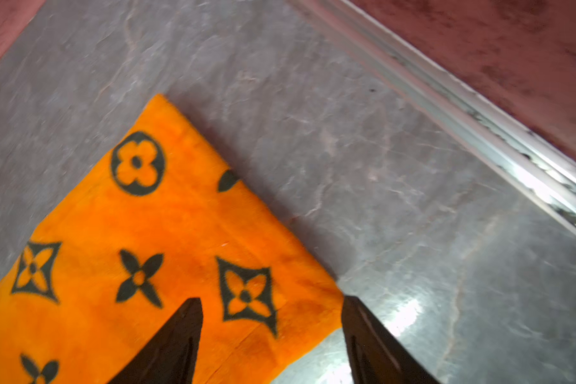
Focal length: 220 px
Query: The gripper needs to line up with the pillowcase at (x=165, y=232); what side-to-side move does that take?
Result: 10 cm left
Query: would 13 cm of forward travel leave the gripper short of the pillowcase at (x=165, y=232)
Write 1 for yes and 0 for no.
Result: 0
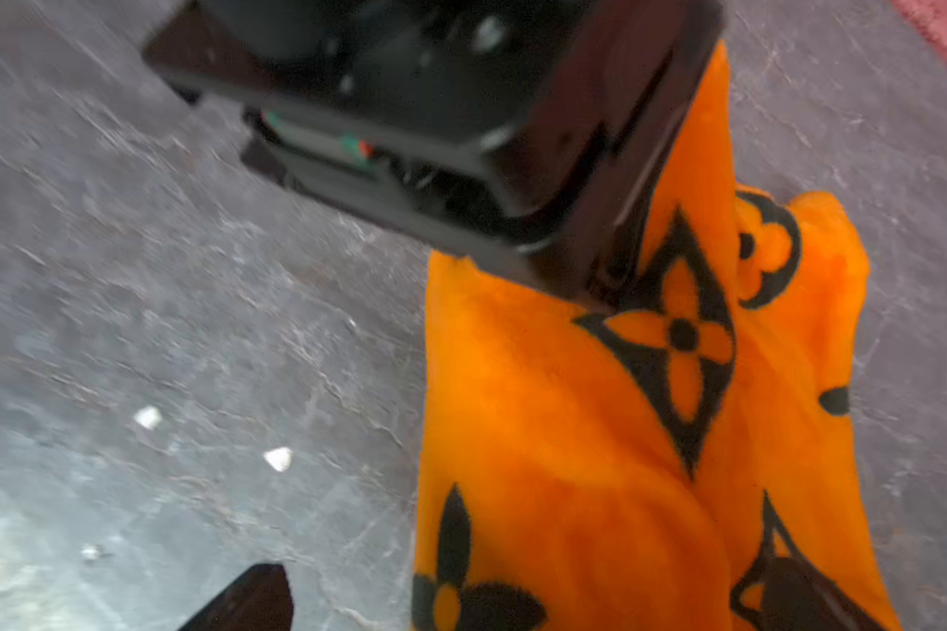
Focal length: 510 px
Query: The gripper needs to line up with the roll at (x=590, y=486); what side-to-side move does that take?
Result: 2 cm right
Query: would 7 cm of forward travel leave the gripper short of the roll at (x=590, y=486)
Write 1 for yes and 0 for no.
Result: 0
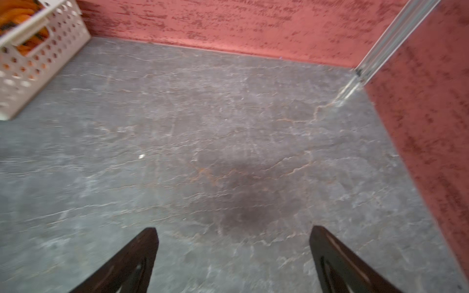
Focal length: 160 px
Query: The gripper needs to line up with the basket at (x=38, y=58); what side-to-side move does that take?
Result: 33 cm left
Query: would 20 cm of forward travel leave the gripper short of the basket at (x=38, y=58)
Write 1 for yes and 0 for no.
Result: 1
